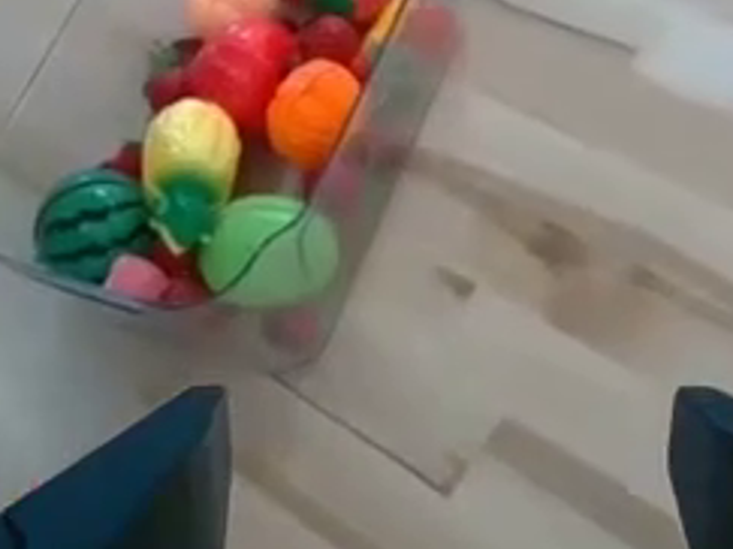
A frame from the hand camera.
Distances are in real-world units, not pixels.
Euclidean the point at (119, 122)–the point at (393, 149): 0.17 m
Euclidean the point at (375, 37)–the point at (218, 170): 0.12 m
Euclidean the point at (716, 460)–the point at (73, 122): 0.52 m
the point at (119, 122) depth from viewpoint: 0.55 m
more distant of the point at (589, 493) / the point at (393, 149): the point at (393, 149)
depth of the point at (218, 170): 0.45 m
the point at (73, 122) z-depth: 0.57 m
